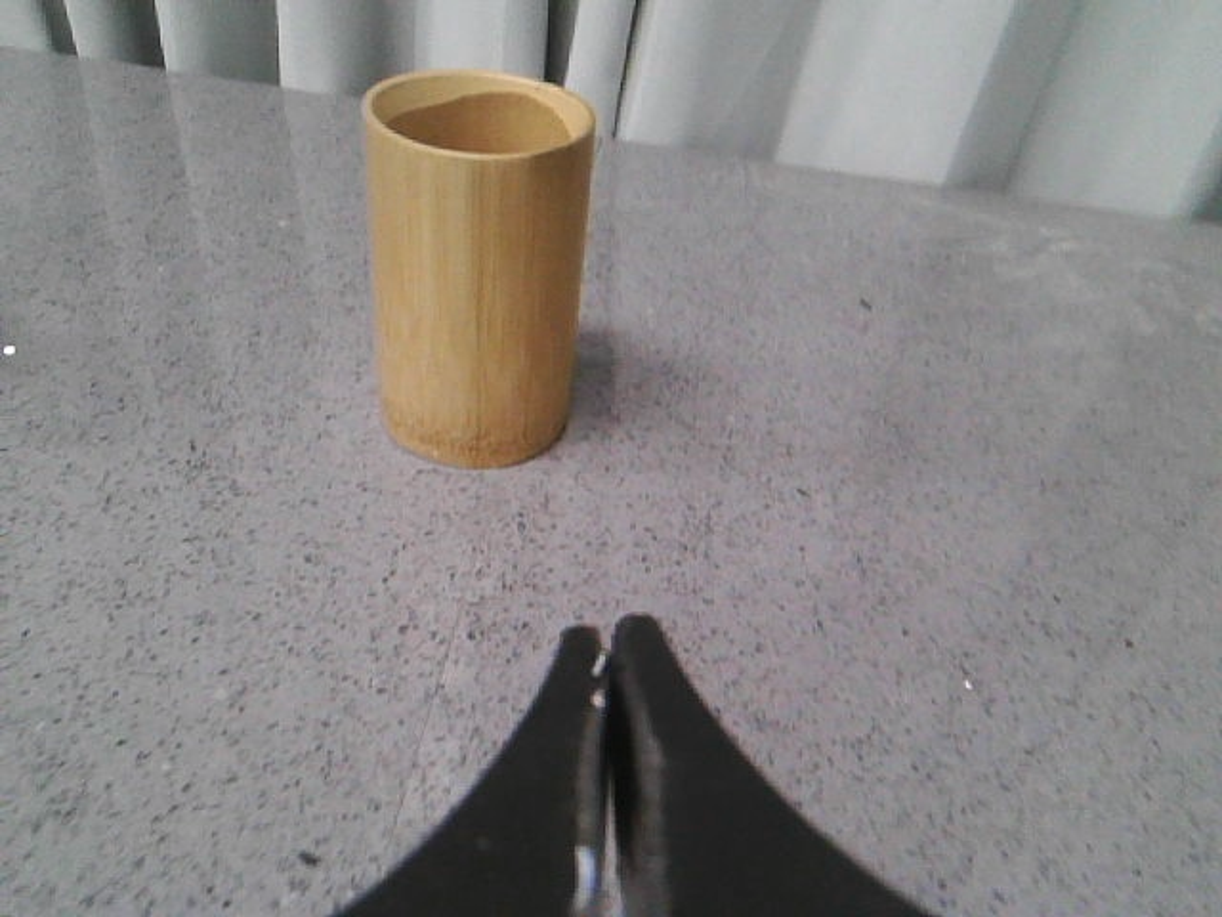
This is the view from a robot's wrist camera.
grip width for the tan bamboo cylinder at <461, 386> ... 7.4 cm.
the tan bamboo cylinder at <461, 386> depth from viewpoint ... 34.9 cm.
